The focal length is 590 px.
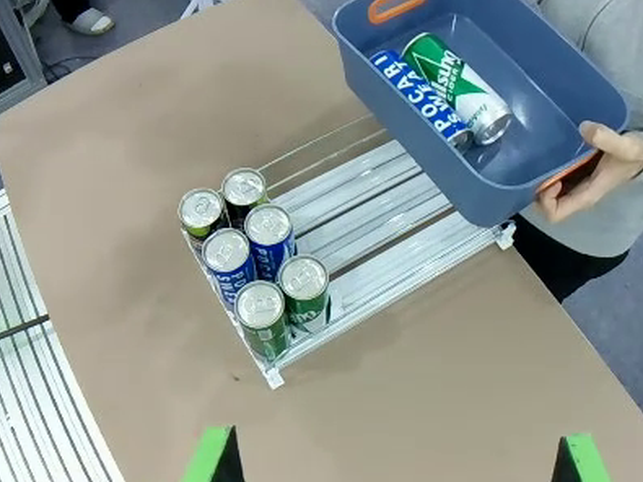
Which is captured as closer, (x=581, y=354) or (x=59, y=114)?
(x=581, y=354)

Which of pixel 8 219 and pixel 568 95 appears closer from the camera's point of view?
pixel 568 95

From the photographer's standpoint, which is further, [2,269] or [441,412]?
[2,269]

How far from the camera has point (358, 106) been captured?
894 millimetres

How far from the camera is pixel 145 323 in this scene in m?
0.742

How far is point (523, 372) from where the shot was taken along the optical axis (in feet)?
2.287

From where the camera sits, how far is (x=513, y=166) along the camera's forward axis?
23.30 inches

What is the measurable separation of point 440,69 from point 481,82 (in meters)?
0.044

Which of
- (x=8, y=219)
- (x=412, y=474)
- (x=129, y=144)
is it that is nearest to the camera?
(x=412, y=474)

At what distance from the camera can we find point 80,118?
90.4 cm

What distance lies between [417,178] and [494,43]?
9.45 inches

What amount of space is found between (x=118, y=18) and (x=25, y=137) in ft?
5.212

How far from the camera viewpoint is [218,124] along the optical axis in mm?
885

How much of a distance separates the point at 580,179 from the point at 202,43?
69.1 centimetres

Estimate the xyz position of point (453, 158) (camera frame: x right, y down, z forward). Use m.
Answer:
(0.118, -0.076, 0.520)

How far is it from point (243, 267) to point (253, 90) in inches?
15.53

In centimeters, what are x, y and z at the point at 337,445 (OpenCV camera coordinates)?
(1.6, 24.1, 66.5)

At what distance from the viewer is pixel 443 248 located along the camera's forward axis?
0.773 meters

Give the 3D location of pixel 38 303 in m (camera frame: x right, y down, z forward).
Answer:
(-0.474, 0.096, 0.896)

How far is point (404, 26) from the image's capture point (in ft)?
2.130

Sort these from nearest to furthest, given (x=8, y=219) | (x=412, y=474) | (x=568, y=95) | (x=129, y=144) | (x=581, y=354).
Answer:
(x=568, y=95)
(x=412, y=474)
(x=581, y=354)
(x=129, y=144)
(x=8, y=219)

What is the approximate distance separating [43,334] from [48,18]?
1.936m

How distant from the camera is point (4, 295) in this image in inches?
35.77
